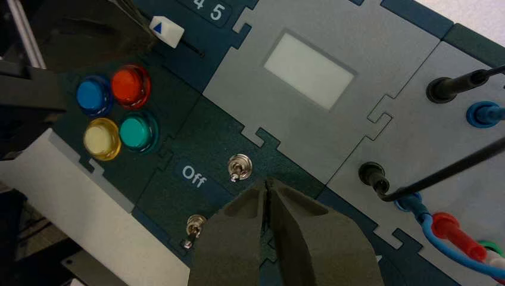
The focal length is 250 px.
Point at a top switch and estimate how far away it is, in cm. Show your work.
Location: (240, 165)
Endpoints: (237, 154), (242, 180)
Size in pixels = √((242 - 237)² + (180 - 154)²) = 26 px
True size ≈ 1.8 cm
Distance from the camera = focal length × true size / size in pixels = 250 × 1.8 / 26 = 17.3 cm
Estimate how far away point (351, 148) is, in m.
0.151
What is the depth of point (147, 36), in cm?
15.6
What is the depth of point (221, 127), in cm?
17.2
